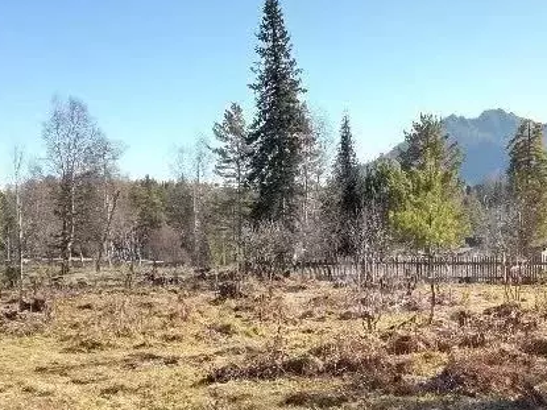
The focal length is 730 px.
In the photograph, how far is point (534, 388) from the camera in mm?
10584

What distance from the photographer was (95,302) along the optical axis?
24.5 metres

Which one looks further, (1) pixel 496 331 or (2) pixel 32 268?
(2) pixel 32 268

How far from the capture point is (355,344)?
570 inches

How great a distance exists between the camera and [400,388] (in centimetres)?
1121

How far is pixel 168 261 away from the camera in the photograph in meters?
62.5

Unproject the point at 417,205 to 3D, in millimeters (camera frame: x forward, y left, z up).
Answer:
(33824, -6780, 12)

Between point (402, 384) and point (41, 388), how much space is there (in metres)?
6.00

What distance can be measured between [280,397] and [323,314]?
9.61 meters

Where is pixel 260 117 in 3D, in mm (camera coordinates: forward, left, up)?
(41461, 571, 4694)

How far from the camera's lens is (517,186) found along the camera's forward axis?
154 feet

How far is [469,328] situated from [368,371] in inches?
187

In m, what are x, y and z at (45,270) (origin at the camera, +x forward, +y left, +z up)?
(43.95, 12.83, -3.93)

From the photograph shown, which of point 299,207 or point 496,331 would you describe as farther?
point 299,207

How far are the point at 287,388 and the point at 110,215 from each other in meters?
38.2

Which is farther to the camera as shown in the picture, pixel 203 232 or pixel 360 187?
pixel 203 232

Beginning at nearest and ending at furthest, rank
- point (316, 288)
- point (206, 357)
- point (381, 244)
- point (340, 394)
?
1. point (340, 394)
2. point (206, 357)
3. point (316, 288)
4. point (381, 244)

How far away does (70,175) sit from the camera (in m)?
44.6

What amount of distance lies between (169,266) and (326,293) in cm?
3178

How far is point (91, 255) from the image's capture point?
227 feet

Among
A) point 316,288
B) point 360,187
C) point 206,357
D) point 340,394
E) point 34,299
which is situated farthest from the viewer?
point 360,187

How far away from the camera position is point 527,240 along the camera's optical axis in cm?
4539

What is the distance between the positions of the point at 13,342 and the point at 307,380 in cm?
851
